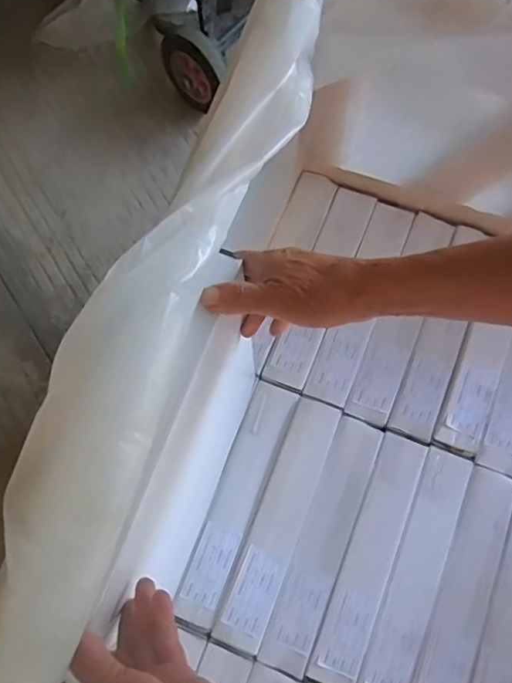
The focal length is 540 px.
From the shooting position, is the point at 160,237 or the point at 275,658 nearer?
the point at 160,237

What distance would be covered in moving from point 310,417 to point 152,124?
1.04m

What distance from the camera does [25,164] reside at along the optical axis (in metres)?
1.42

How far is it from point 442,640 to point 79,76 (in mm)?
1543

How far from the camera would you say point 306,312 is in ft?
1.31

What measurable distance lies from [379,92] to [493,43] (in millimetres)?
121

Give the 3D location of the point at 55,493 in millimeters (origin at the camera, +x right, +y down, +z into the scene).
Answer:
(-124, 96, 328)

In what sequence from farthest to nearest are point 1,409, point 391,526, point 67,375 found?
point 1,409, point 391,526, point 67,375

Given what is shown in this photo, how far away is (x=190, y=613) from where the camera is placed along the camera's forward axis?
63.1 cm

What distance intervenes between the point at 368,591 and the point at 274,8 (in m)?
0.62

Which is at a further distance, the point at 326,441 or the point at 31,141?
the point at 31,141

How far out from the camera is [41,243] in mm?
1317

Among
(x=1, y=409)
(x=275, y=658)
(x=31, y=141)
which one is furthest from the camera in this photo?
(x=31, y=141)

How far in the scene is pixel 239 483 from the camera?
68.9 cm

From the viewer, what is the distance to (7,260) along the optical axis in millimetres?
1297

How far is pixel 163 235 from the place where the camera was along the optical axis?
0.39 metres

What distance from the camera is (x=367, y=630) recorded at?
62.5cm

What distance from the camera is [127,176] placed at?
4.429 feet

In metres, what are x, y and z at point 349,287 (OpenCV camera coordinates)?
(0.065, -0.035, 0.386)

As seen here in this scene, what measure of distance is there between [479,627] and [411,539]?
12.3 cm

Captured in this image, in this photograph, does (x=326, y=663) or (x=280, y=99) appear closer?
(x=280, y=99)

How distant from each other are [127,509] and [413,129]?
0.54m

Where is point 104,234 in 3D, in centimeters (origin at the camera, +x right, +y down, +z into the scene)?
(-35.8, -24.3, 130.5)
